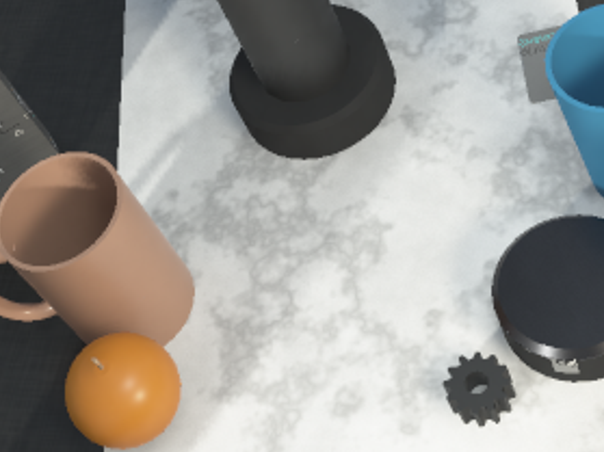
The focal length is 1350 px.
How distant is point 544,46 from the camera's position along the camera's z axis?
822 millimetres

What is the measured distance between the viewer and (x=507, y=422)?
2.316 ft

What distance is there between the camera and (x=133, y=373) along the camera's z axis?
72.4cm

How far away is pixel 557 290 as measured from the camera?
697mm

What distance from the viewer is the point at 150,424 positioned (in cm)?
72.9

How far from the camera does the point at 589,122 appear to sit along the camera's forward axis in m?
0.67

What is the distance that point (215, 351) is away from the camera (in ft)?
2.56
